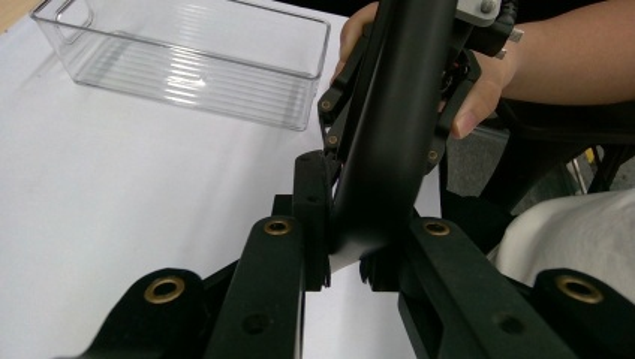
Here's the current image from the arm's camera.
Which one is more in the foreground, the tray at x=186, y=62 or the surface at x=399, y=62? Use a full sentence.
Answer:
When the tray at x=186, y=62 and the surface at x=399, y=62 are compared by distance to the camera, the closer is the surface at x=399, y=62.
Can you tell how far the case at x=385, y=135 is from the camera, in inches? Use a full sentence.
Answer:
Looking through the camera, the case at x=385, y=135 is about 2.6in away.
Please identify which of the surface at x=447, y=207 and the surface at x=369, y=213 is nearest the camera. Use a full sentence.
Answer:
Weighing the surface at x=447, y=207 against the surface at x=369, y=213 for camera distance, the nearer is the surface at x=369, y=213.
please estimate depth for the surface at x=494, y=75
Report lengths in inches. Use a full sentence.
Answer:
From the lens, the surface at x=494, y=75 is about 8.9in away.
